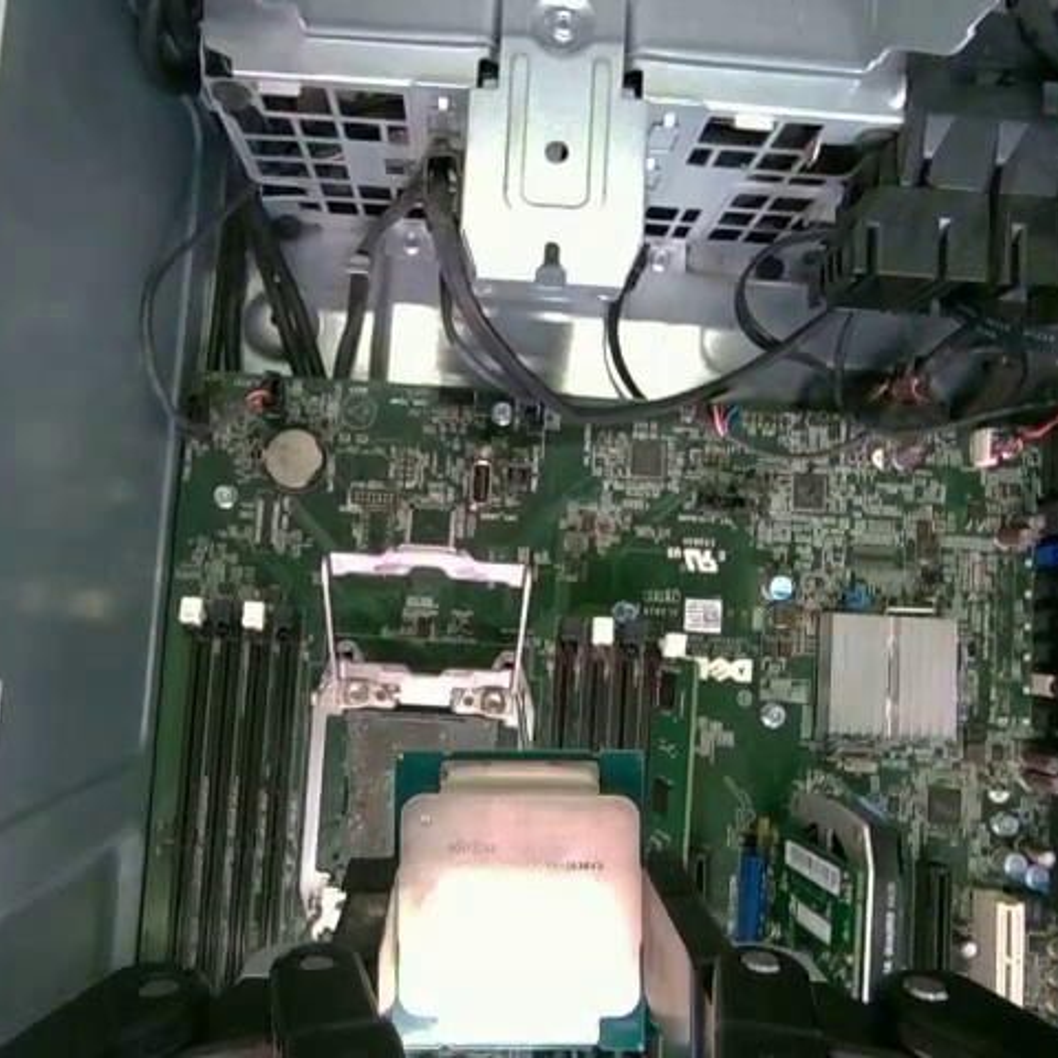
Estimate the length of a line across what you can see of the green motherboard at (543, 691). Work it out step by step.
Real span ~ 30.0 cm
Opposite edges: (162, 677), (1027, 711)
Apparent span = sqrt((1027 - 162)**2 + (711 - 677)**2) = 866 px
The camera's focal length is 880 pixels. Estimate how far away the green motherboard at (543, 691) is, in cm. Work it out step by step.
Depth = focal length * real span / apparent span = 880 * 30.0 / 866 = 30.5 cm
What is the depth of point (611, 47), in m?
0.234
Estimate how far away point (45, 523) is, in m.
0.212
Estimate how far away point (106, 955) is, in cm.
28.0
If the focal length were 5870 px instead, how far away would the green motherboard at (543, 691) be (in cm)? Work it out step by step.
Depth = focal length * real span / apparent span = 5870 * 30.0 / 866 = 203.3 cm
